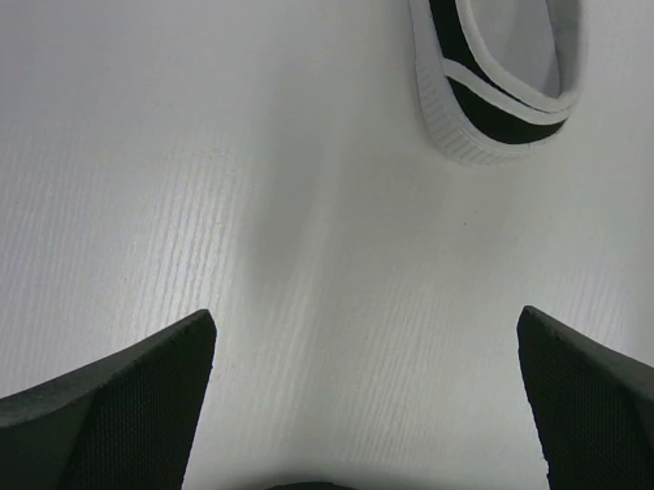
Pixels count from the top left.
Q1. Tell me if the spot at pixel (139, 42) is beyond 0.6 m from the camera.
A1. nope

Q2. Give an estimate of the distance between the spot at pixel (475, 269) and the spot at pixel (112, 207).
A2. Best guess: 0.208 m.

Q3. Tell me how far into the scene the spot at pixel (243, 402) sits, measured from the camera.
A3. Approximately 0.296 m.

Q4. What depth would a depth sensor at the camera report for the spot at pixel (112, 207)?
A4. 0.281 m.

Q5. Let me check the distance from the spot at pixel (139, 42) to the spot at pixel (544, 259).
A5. It's about 0.261 m.

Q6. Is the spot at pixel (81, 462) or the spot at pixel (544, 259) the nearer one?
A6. It looks like the spot at pixel (81, 462) is nearer.

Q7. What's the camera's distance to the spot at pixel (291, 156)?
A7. I'd estimate 0.287 m.

